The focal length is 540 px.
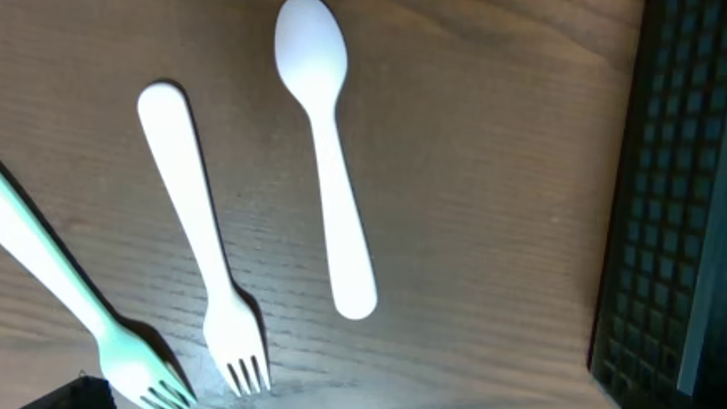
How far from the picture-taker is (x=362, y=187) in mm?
275

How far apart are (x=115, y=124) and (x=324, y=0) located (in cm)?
11.6

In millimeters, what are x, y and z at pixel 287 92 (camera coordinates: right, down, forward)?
(-37, -54, 266)

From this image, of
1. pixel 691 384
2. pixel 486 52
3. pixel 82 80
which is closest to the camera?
pixel 691 384

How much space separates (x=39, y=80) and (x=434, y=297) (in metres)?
0.219

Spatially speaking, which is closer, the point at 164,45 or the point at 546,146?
the point at 164,45

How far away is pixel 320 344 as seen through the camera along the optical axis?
0.919 feet

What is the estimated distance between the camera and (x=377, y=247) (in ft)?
0.915

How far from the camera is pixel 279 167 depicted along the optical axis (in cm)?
26.9

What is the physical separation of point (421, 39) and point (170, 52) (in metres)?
0.121

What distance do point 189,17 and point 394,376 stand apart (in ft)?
0.680

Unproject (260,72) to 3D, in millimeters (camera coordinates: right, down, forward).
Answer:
(-50, -64, 263)

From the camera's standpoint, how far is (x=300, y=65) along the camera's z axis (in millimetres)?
260

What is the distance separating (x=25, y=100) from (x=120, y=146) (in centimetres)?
4.7

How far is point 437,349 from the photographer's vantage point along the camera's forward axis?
288mm

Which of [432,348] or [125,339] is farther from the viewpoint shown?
[432,348]

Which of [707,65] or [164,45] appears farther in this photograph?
[164,45]

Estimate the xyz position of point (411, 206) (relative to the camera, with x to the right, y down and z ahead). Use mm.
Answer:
(24, 1, 279)

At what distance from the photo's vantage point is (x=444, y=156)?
27.8 cm

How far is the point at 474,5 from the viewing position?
0.893ft

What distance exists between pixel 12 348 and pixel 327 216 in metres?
0.168

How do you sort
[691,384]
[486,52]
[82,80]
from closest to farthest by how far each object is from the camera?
[691,384]
[82,80]
[486,52]

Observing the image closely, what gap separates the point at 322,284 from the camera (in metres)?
0.277
